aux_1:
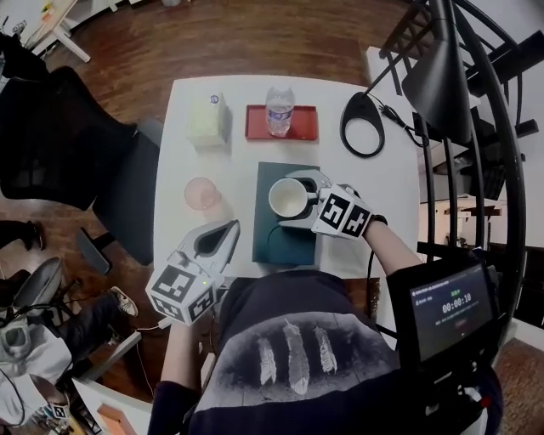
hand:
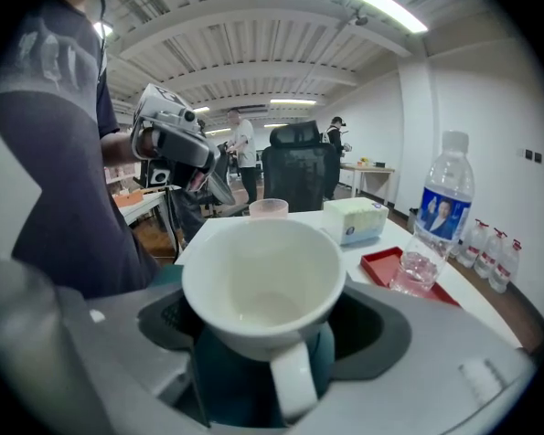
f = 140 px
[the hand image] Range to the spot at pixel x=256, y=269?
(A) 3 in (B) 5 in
B
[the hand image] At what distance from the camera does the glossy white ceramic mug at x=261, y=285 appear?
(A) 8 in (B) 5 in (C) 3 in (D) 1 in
B
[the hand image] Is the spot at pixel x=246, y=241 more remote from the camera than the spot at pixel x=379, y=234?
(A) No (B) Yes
A
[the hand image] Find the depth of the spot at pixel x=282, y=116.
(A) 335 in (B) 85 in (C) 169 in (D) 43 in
C
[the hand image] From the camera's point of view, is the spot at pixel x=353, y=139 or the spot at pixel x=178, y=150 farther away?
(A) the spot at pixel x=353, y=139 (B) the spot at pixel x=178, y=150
A
